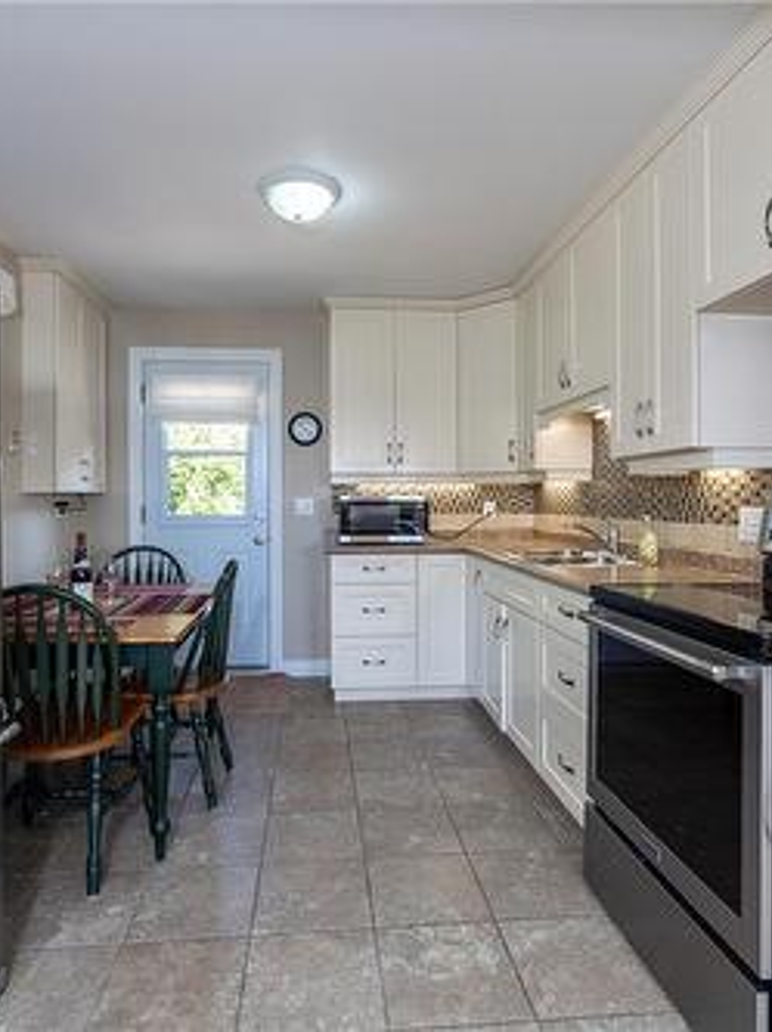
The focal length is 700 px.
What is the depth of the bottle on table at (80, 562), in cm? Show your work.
Endpoints: (84, 531), (84, 598)
Real span ~ 29.3 cm
Span in the image = 598 - 531 = 67 px
Depth = focal length * real span / span in the image = 700 * 29.3 / 67 = 306.1 cm
